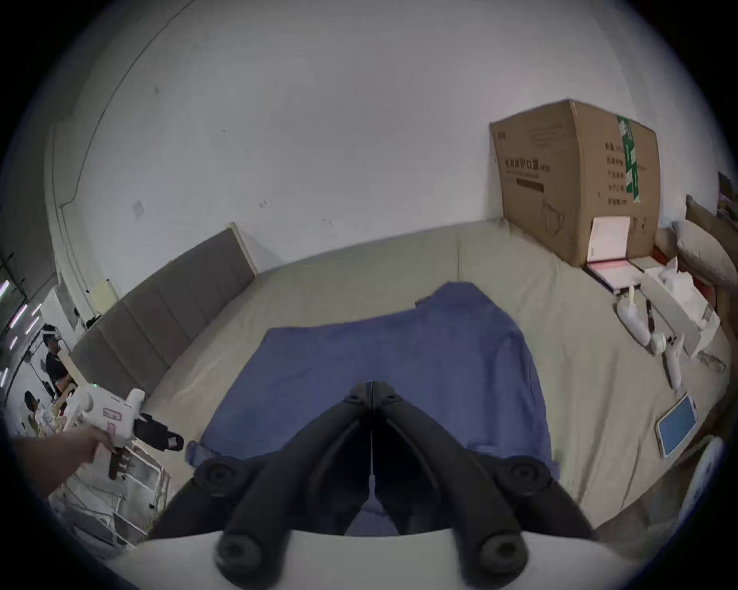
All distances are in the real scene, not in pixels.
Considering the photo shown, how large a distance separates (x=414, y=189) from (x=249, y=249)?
3.459ft

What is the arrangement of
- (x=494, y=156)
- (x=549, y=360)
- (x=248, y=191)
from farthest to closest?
1. (x=248, y=191)
2. (x=494, y=156)
3. (x=549, y=360)

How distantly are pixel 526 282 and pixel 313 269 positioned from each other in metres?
0.875

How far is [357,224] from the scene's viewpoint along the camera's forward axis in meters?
1.102

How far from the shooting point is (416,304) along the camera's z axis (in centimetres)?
54.3

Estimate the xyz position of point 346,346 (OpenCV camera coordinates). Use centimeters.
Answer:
(-5.2, 11.5, 48.2)

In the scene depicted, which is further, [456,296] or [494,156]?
[494,156]

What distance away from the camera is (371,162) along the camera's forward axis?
3.026 feet

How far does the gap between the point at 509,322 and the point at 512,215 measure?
75.0 centimetres

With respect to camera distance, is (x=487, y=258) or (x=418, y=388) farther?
(x=487, y=258)

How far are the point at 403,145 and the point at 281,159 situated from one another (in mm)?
622

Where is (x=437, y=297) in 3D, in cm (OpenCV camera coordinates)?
(17.8, 0.4, 54.3)

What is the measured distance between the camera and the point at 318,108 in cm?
78.3

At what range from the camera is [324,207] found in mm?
1070

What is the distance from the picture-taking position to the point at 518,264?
1.831 ft

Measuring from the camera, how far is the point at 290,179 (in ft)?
3.288

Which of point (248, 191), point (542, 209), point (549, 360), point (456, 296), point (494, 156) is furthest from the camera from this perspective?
point (248, 191)

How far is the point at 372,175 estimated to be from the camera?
0.958 meters

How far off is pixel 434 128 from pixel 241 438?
1.283m

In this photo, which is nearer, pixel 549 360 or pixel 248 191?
pixel 549 360

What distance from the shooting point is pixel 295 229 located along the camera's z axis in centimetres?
115.4

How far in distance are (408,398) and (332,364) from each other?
18.3cm

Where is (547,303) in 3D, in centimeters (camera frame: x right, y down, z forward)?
(41.3, 1.9, 39.6)
